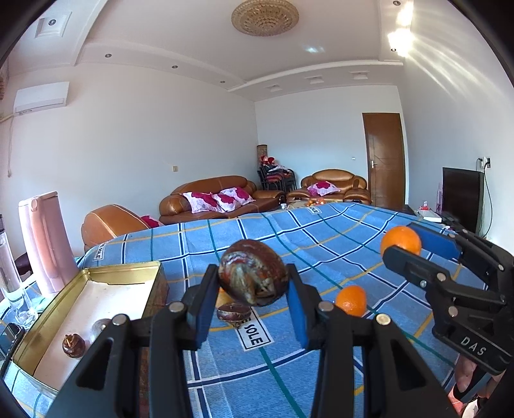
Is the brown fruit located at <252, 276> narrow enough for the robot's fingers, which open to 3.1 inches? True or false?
true
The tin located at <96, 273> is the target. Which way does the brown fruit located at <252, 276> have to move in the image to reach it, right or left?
left
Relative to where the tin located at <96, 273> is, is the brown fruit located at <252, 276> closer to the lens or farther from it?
closer
